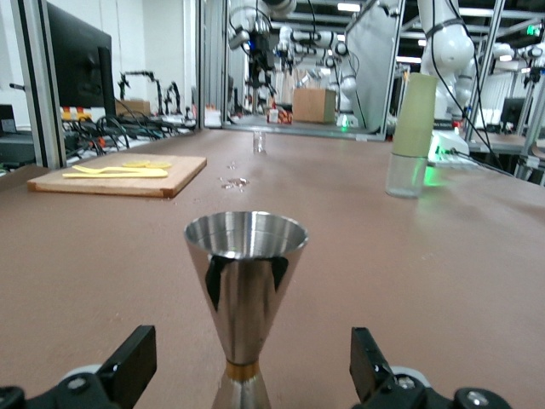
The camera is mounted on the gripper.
The sideways and vertical offset from the gripper's axis to the jigger at column 232, row 262 is 0.7 cm to the left and 4.3 cm up.
The camera depth at the jigger at column 232, row 262 is 13.4 cm.
